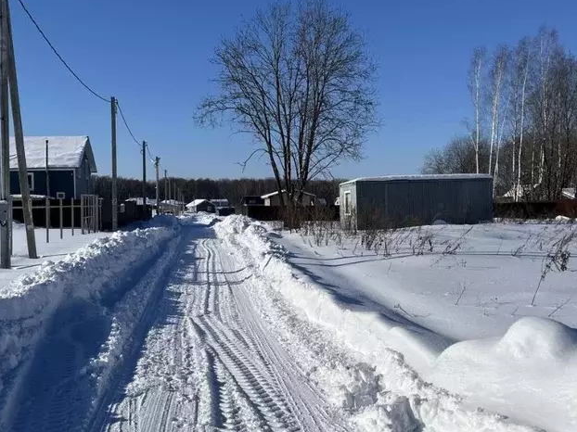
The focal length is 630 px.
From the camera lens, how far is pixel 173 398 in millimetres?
5503

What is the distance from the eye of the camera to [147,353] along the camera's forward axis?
7062 mm

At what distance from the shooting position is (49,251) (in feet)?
59.9

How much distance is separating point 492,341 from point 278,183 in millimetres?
31776

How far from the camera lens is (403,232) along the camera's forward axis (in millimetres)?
22728

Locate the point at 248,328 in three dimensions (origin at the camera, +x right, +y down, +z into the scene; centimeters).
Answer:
(-56, 156, 860)

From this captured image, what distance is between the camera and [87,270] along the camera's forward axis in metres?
12.1

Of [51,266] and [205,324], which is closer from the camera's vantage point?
[205,324]

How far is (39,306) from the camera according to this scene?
8.66 meters

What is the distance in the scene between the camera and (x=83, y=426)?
4.76 metres

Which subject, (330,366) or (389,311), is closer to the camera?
(330,366)

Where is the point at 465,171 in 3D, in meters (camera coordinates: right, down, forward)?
(20.19, -5.16, 74.94)

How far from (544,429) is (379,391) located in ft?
5.26

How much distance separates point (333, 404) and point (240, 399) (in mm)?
812

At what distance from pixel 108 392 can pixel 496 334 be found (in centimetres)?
417

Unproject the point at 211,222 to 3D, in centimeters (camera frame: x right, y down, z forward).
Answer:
(-662, 52, 5275)

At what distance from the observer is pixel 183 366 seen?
653 centimetres

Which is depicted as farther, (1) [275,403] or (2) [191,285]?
(2) [191,285]

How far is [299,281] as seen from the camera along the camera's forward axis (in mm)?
11090

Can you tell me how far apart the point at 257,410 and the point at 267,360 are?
1.65 metres

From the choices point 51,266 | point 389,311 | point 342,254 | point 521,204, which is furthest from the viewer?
point 521,204

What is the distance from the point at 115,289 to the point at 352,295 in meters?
4.52

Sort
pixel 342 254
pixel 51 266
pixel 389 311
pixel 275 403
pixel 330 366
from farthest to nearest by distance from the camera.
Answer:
pixel 342 254, pixel 51 266, pixel 389 311, pixel 330 366, pixel 275 403
